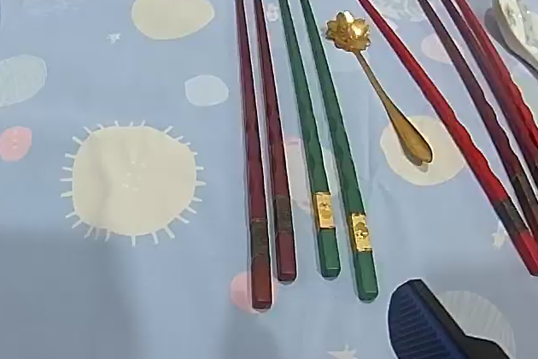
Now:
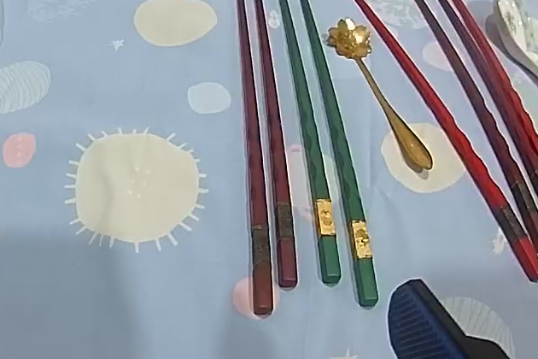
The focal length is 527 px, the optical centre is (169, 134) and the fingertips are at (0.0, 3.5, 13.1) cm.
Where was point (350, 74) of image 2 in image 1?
[349, 67]
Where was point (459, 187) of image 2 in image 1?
[459, 180]
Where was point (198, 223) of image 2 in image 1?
[195, 216]
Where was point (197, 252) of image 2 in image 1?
[195, 246]
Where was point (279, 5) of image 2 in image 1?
out of view
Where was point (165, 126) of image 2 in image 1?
[162, 118]
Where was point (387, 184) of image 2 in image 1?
[386, 177]
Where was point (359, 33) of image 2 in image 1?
[357, 26]
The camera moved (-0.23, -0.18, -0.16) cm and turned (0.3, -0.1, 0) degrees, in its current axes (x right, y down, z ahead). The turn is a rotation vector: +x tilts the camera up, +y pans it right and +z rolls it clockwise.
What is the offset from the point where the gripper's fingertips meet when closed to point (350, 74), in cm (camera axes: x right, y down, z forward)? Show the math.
Same point in image 1: (349, 67)
Lens distortion: small
Without the rotation = (349, 67) rotated by (-0.3, 0.1, 0) degrees = (350, 70)
Shift in y = 70 - 74 = -4 px, too small to triangulate
Depth by eye ~ 29.2 cm
Right of the camera ~ 10.5 cm
Down from the camera ~ -3.5 cm
Offset = (right, down, depth) - fingertips = (10.5, -3.5, 29.2) - (0.0, 3.5, 13.1) = (10.5, -7.0, 16.1) cm
Between the fingers? no
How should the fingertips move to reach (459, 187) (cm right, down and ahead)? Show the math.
Same point in image 1: (459, 180)
Lens distortion: too large to triangulate
Depth by eye ~ 23.0 cm
Right of the camera ~ 14.3 cm
Down from the camera ~ 2.6 cm
Offset = (right, down, depth) - fingertips = (14.3, 2.6, 23.0) - (0.0, 3.5, 13.1) = (14.3, -0.9, 9.9) cm
Between the fingers? no
